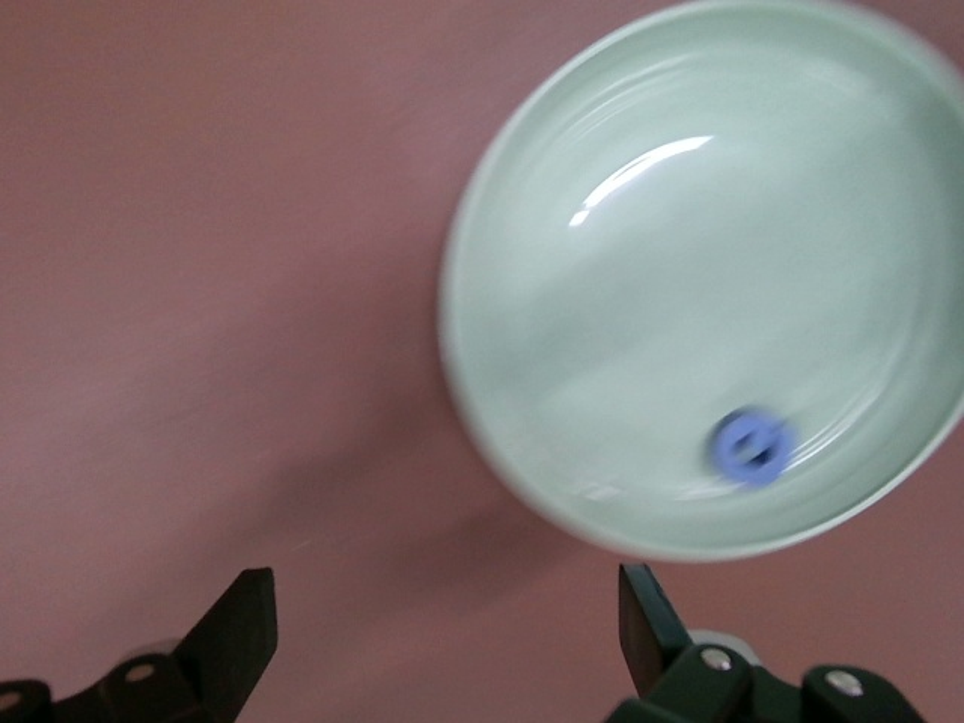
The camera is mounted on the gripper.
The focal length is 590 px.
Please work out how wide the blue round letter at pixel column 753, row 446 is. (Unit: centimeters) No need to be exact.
3 centimeters.
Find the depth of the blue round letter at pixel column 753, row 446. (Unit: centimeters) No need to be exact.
23 centimeters.
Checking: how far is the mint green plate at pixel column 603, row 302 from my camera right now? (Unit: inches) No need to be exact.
9 inches.
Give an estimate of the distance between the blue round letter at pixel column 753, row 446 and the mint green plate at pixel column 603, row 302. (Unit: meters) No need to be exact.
0.08 meters.
